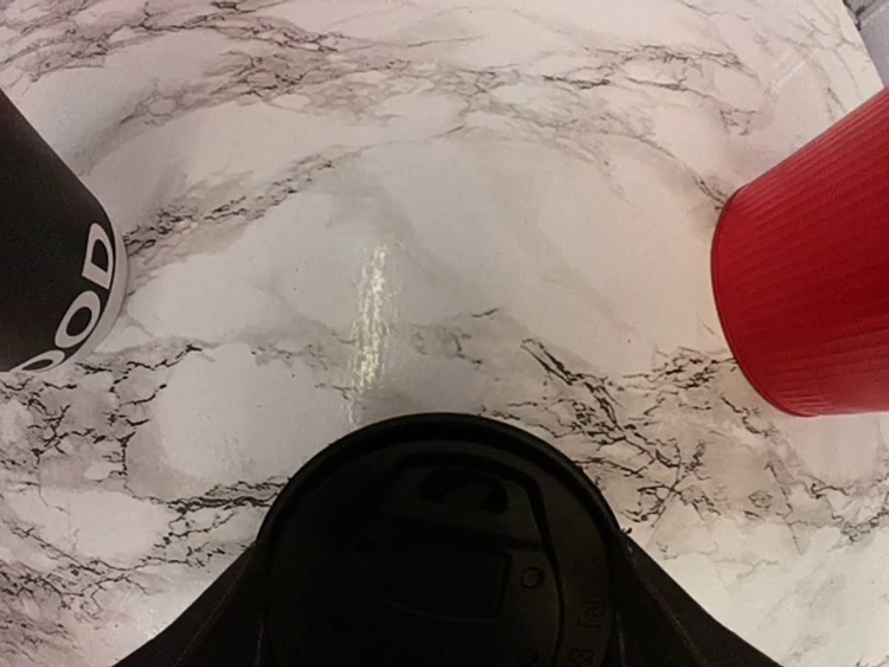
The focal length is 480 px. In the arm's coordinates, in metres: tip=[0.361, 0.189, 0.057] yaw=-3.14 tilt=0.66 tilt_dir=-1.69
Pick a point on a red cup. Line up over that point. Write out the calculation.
Red cup: pixel (800, 242)
Where the gripper would land: (435, 563)
Offset right in the image ≈ 0.115 m
Offset up in the image ≈ 0.081 m
Image right, in the arm's axes = (cos(yaw), sin(yaw)) = (cos(-3.14), sin(-3.14)) = (-1.000, -0.002)
Image up, in the arm's axes = (-sin(yaw), cos(yaw)) = (0.002, -1.000)
Move = offset right × image right + offset up × image up = 0.115 × (-1.000, -0.002) + 0.081 × (0.002, -1.000) = (-0.115, -0.081) m
Target = tip + move = (0.361, 0.189) + (-0.115, -0.081) = (0.246, 0.108) m
Distance to move = √((-0.115)² + (-0.081)²) = 0.141 m
Lined up already (within 0.02 m)? 0.141 ≥ 0.02, so no
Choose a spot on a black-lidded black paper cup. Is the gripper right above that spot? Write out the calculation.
Black-lidded black paper cup: pixel (63, 257)
Where the gripper would land: (435, 563)
Offset right in the image ≈ -0.098 m
Offset up in the image ≈ 0.071 m
Image right, in the arm's axes = (cos(yaw), sin(yaw)) = (cos(-3.14), sin(-3.14)) = (-1.000, -0.002)
Image up, in the arm's axes = (-sin(yaw), cos(yaw)) = (0.002, -1.000)
Move = offset right × image right + offset up × image up = -0.098 × (-1.000, -0.002) + 0.071 × (0.002, -1.000) = (0.098, -0.071) m
Target = tip + move = (0.361, 0.189) + (0.098, -0.071) = (0.459, 0.118) m
Distance to move = √(0.098² + (-0.071)²) = 0.121 m
Lined up (within 0.02 m)? 0.121 ≥ 0.02, so no
